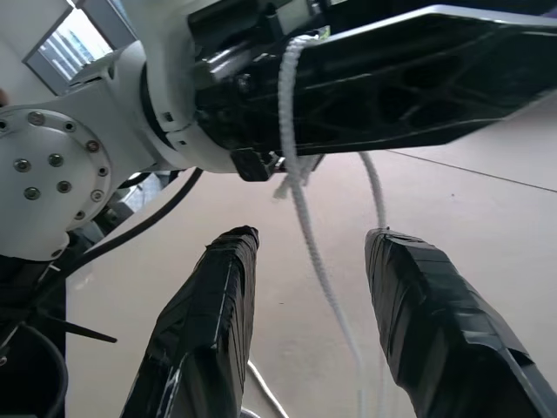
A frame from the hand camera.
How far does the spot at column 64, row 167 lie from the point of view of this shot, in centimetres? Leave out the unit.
14.0
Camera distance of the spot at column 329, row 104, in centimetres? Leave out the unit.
7.3
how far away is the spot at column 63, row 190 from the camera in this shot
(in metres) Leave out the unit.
0.142
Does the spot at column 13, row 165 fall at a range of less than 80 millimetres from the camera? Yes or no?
No.
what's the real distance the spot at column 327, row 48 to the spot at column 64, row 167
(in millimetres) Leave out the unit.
121
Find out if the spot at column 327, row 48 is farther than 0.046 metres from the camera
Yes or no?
Yes.
